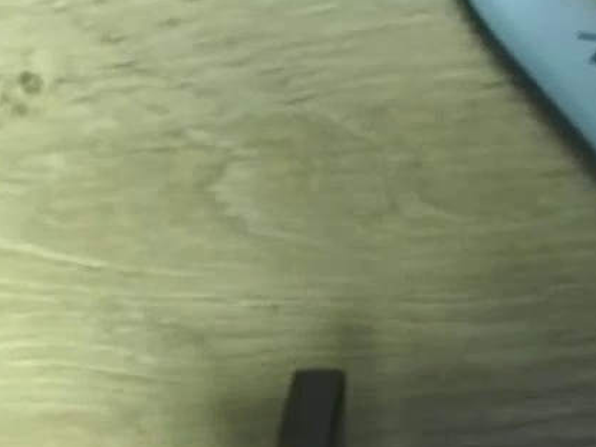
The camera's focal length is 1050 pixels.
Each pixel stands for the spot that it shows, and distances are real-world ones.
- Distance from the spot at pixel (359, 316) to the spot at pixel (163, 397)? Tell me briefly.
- Straight line: 4.6 cm.
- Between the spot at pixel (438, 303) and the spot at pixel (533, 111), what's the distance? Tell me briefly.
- Best guess: 4.3 cm.
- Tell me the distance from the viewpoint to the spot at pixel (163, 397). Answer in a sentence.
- It's about 22.3 cm away.
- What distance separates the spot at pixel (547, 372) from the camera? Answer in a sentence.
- That's 21.1 cm.
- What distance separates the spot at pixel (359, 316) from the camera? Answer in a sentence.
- It's roughly 21.1 cm from the lens.
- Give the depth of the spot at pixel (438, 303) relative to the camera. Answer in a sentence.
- That's 20.8 cm.
